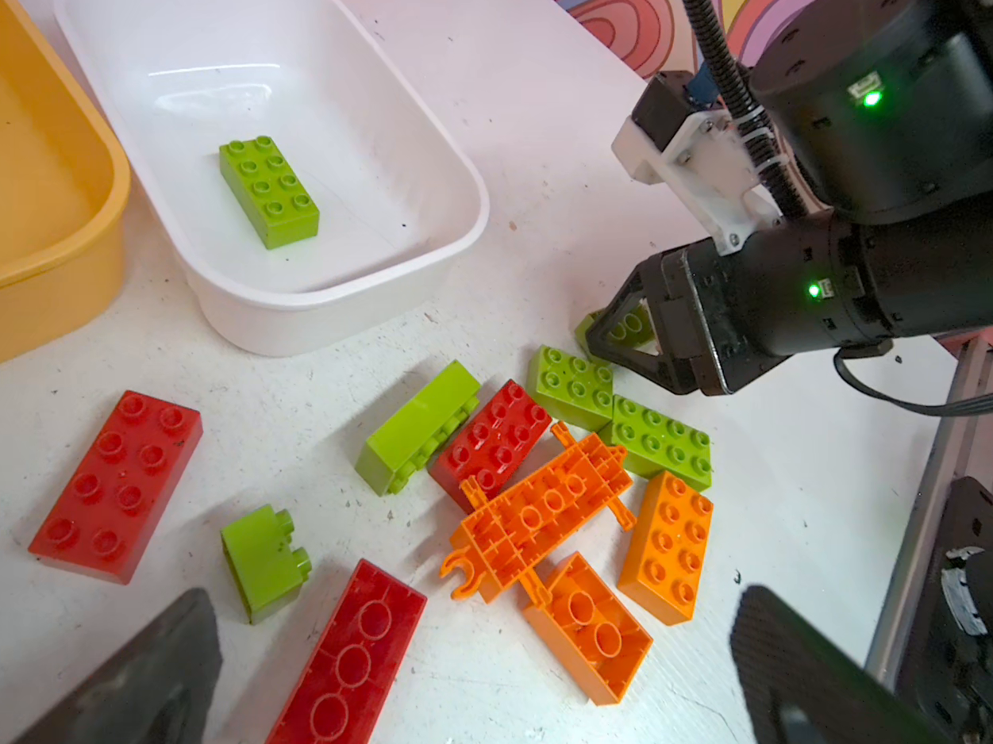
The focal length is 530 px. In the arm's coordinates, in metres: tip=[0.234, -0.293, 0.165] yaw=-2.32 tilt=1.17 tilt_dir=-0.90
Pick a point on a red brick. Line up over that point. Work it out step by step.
Red brick: pixel (347, 675)
Spot straight below the gripper: (347, 707)
Offset right in the image ≈ -0.002 m
Offset up in the image ≈ 0.009 m
Image right, in the arm's axes = (cos(yaw), sin(yaw)) = (cos(-2.32), sin(-2.32)) = (-0.681, -0.732)
Image up, in the arm's axes = (-sin(yaw), cos(yaw)) = (0.732, -0.681)
Move = offset right × image right + offset up × image up = -0.002 × (-0.681, -0.732) + 0.009 × (0.732, -0.681) = (0.008, -0.005) m
Target = tip + move = (0.234, -0.293) + (0.008, -0.005) = (0.242, -0.298) m
Distance to move = √(0.008² + (-0.005)²) = 0.009 m
Lined up to begin with (within 0.02 m)? 0.009 < 0.02, so yes
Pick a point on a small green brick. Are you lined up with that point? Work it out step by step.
Small green brick: pixel (263, 565)
Spot straight below the gripper: (347, 707)
Offset right in the image ≈ -0.038 m
Offset up in the image ≈ 0.039 m
Image right, in the arm's axes = (cos(yaw), sin(yaw)) = (cos(-2.32), sin(-2.32)) = (-0.681, -0.732)
Image up, in the arm's axes = (-sin(yaw), cos(yaw)) = (0.732, -0.681)
Move = offset right × image right + offset up × image up = -0.038 × (-0.681, -0.732) + 0.039 × (0.732, -0.681) = (0.054, 0.001) m
Target = tip + move = (0.234, -0.293) + (0.054, 0.001) = (0.288, -0.292) m
Distance to move = √(0.054² + 0.001²) = 0.054 m
Lined up (within 0.02 m)? 0.054 ≥ 0.02, so no
